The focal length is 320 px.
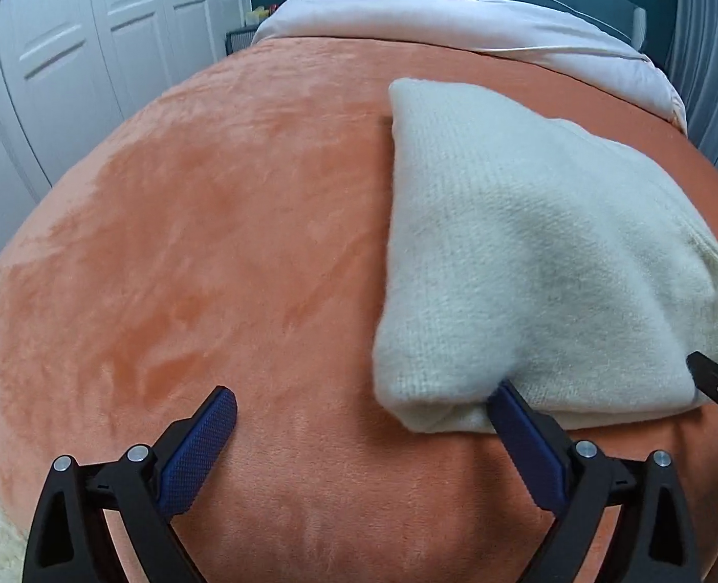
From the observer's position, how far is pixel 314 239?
17.0 centimetres

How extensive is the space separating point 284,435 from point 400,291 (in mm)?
68

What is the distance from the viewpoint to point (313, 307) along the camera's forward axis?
5.62 inches

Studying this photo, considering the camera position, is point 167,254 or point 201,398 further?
point 167,254

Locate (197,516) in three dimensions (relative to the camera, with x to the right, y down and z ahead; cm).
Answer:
(-6.0, 8.3, 8.4)

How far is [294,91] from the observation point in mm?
329

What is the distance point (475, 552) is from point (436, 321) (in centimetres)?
8.8

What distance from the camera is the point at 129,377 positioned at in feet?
0.38

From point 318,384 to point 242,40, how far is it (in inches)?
67.93

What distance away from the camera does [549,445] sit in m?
0.07

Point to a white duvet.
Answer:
(462, 19)

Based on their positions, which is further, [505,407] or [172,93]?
[172,93]

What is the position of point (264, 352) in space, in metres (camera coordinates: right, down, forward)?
(-0.040, 0.026, 0.128)

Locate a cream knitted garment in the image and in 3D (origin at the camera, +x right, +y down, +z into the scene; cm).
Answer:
(528,269), at (5.8, -0.8, 9.7)

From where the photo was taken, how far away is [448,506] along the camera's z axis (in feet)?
0.30

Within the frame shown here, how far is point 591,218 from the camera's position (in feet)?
0.32

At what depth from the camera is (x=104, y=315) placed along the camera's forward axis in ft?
0.44

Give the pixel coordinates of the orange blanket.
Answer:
(206, 248)

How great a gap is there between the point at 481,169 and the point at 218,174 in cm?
18.8
